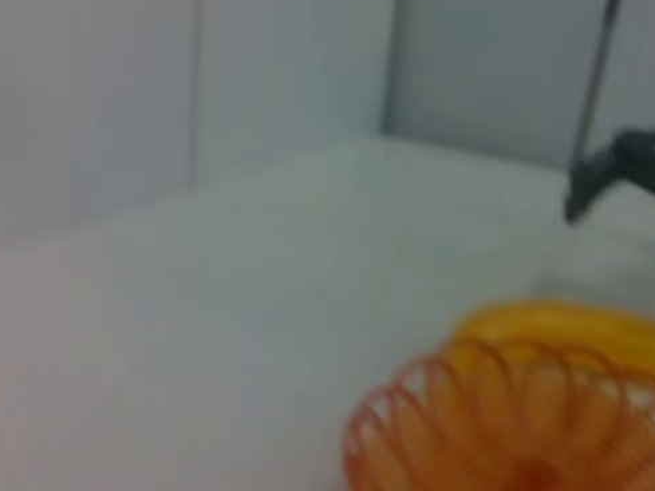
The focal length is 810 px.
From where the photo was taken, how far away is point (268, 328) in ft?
1.600

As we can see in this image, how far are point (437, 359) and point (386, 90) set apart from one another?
66.1 centimetres

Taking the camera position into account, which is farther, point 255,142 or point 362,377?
point 255,142

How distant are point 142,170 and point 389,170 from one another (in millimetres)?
277

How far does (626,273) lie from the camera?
0.614m

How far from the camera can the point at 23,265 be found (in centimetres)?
54.6

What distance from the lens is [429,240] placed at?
65.3cm

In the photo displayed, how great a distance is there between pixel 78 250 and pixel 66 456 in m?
0.243

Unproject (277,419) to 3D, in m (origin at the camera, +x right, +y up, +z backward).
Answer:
(-0.024, -0.085, -0.400)

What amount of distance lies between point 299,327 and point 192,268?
0.365ft

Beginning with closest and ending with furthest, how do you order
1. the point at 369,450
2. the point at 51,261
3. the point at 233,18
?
1. the point at 369,450
2. the point at 51,261
3. the point at 233,18

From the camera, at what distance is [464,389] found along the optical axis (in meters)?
0.378

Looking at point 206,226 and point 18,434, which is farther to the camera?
point 206,226

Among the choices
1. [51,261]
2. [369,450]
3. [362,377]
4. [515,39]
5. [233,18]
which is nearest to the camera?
[369,450]

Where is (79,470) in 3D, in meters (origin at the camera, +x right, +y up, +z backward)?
(-0.106, -0.096, -0.353)

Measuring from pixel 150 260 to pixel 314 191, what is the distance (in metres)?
0.218

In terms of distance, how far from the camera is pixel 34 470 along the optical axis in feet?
1.151

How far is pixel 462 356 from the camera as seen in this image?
16.03 inches

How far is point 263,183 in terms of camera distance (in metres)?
0.760

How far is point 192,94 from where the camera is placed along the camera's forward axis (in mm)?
684

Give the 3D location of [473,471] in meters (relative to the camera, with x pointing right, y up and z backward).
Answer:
(0.060, -0.093, -0.341)

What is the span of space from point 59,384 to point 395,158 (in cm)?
54.1

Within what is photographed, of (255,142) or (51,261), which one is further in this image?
(255,142)
